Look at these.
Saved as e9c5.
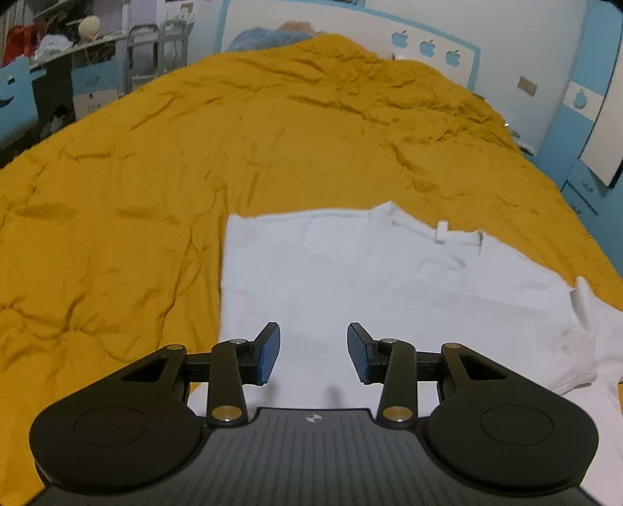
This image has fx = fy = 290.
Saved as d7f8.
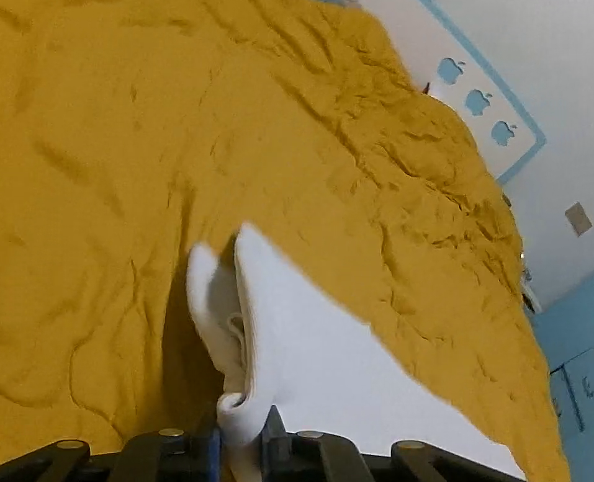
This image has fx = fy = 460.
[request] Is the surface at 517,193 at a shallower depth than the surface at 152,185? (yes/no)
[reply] no
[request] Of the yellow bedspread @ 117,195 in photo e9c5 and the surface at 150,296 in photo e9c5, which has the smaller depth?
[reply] It's the surface at 150,296 in photo e9c5.
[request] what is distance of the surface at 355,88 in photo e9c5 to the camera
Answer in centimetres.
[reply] Close to 100.3cm.
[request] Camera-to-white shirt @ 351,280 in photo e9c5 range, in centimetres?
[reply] 28.5cm from the camera.
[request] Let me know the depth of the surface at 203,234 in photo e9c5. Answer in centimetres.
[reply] About 30.0cm from the camera.
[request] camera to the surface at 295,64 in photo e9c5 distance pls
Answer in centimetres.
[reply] It's 96.4cm away.
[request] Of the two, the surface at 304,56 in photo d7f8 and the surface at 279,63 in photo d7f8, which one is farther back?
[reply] The surface at 304,56 in photo d7f8 is more distant.
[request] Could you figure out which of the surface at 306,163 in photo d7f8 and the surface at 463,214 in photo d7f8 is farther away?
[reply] It's the surface at 463,214 in photo d7f8.
